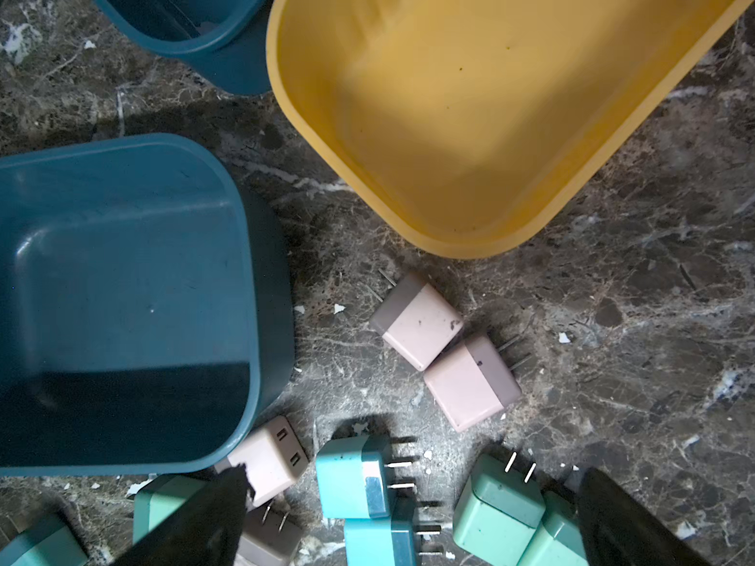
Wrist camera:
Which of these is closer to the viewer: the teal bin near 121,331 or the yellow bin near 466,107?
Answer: yellow bin
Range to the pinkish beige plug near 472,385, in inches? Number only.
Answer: 7.4
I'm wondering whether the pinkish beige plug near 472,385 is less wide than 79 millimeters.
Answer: yes
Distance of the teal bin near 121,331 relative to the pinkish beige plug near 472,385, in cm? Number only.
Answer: 25.9
